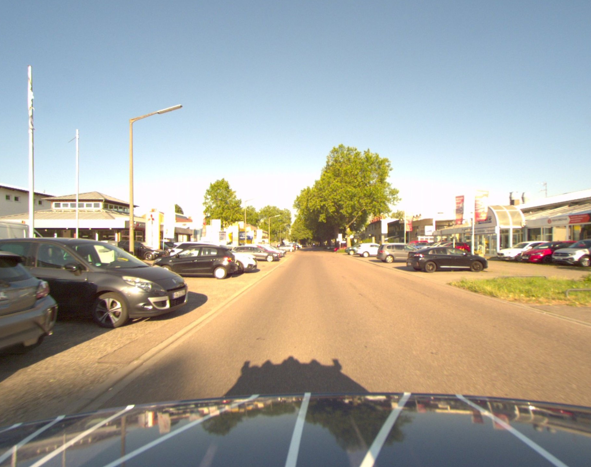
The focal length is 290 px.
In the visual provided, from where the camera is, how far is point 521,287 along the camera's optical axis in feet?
28.7

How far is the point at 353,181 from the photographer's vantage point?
49974 millimetres

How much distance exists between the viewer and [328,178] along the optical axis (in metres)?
48.4

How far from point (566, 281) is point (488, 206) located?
1827 centimetres

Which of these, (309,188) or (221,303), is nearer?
(221,303)

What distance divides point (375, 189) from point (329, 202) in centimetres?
984

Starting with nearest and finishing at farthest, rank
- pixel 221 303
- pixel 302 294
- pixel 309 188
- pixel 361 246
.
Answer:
1. pixel 221 303
2. pixel 302 294
3. pixel 361 246
4. pixel 309 188

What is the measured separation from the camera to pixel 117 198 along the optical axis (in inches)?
1552

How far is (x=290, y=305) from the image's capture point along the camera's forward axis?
8113 mm

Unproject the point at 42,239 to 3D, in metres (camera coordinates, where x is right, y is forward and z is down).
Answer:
(-13.58, 16.55, 0.34)

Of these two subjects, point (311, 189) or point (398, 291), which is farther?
point (311, 189)

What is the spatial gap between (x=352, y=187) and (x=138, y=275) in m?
43.7

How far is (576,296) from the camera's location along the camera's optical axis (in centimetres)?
752

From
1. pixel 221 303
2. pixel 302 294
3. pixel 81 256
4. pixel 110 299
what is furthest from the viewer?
pixel 302 294

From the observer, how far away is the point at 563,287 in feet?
28.3

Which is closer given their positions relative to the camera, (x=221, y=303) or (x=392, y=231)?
(x=221, y=303)

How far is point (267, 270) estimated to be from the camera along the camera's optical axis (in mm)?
19476

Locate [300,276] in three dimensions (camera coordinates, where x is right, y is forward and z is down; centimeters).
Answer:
(30, 1573, 229)

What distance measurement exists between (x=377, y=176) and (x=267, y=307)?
148 ft

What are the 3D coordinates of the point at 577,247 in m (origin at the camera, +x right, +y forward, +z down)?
(16.50, 16.48, 0.83)

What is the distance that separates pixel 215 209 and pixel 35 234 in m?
43.7

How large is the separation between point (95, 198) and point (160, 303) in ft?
116

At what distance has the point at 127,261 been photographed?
6.77 metres
